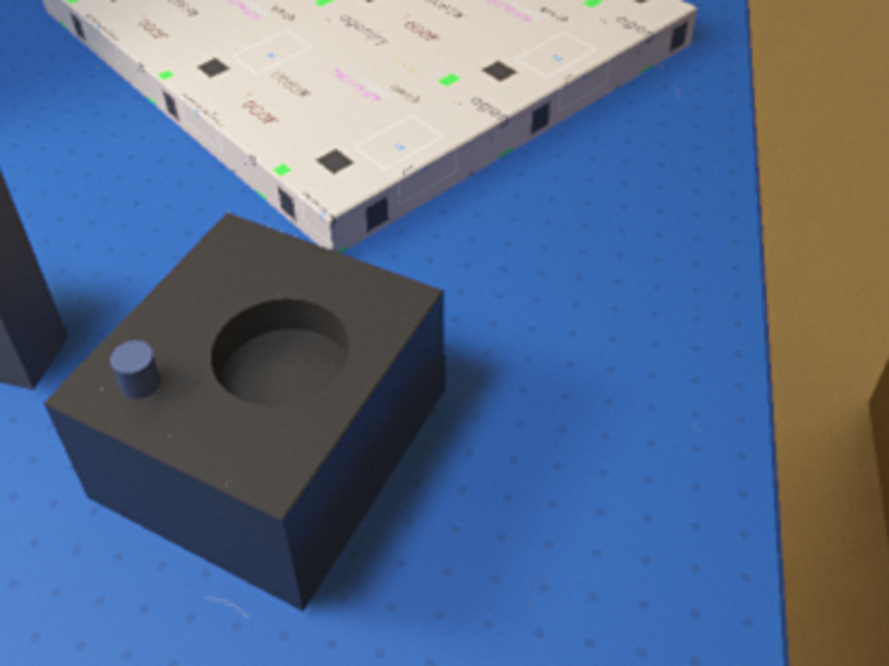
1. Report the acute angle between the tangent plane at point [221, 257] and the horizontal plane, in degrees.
0
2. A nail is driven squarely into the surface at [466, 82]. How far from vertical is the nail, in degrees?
0
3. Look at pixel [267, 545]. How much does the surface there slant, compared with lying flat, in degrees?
90
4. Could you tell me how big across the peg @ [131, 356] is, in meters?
0.011
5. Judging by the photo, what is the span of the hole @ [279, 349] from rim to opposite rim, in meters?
0.040
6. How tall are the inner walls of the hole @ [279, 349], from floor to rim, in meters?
0.014
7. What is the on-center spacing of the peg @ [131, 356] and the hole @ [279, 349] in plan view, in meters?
0.040
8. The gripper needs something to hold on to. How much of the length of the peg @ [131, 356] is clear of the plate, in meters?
0.011
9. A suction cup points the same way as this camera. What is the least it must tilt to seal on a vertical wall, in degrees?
49
